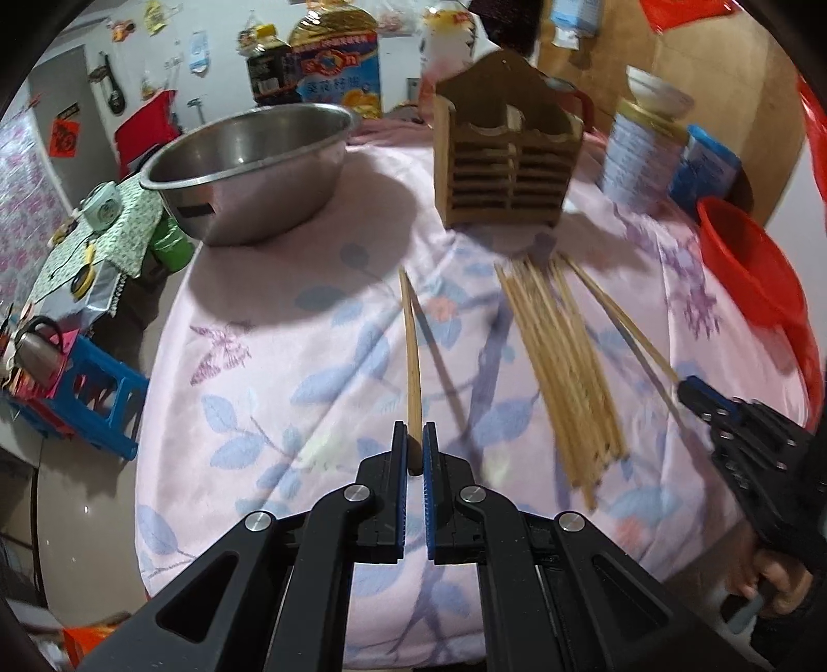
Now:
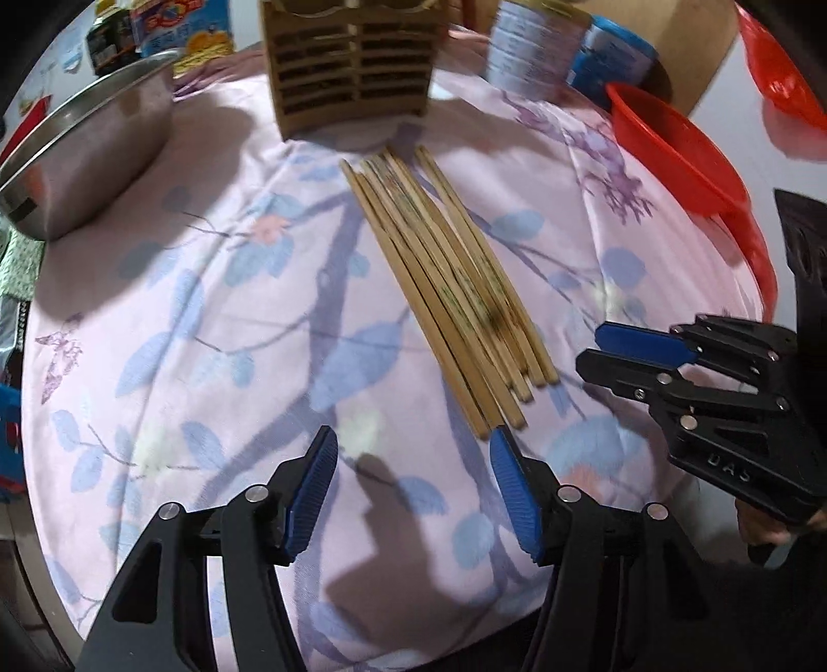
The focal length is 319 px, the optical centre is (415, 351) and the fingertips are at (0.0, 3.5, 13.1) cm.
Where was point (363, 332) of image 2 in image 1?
[508, 403]
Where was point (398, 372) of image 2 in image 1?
[527, 433]
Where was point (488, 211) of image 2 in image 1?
[597, 323]
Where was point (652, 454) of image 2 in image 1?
[685, 516]
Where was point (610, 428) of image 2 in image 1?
[657, 495]
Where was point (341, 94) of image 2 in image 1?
[497, 201]
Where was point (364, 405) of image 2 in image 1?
[502, 451]
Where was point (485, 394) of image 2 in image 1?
[580, 456]
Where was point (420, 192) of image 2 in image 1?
[552, 302]
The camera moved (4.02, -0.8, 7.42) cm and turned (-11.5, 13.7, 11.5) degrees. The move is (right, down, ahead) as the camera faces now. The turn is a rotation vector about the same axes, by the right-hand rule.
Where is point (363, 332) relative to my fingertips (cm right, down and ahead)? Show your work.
Same point in image 1: (508, 403)
Lens distortion: too large to triangulate
Estimated depth ≈ 15.8 cm
Right of the camera = (x - centre x) × depth / focal length = (363 - 415) × 15.8 / 319 = -2.6 cm
Down from the camera = (y - centre y) × depth / focal length = (332 - 351) × 15.8 / 319 = -0.9 cm
From the fingertips = (right, down, depth) - fingertips = (-2.6, -0.9, 15.8) - (0.0, 3.5, 13.1) = (-2.6, -4.4, 2.7) cm
Between the fingers? no
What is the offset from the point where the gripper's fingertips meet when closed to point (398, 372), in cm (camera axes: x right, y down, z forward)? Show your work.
Same point in image 1: (527, 433)
Lens distortion: too large to triangulate
Estimated depth ≈ 15.3 cm
Right of the camera = (x - centre x) × depth / focal length = (398 - 415) × 15.3 / 319 = -0.8 cm
Down from the camera = (y - centre y) × depth / focal length = (372 - 351) × 15.3 / 319 = 1.0 cm
From the fingertips = (right, down, depth) - fingertips = (-0.8, 1.0, 15.3) - (0.0, 3.5, 13.1) = (-0.8, -2.5, 2.2) cm
Between the fingers? no
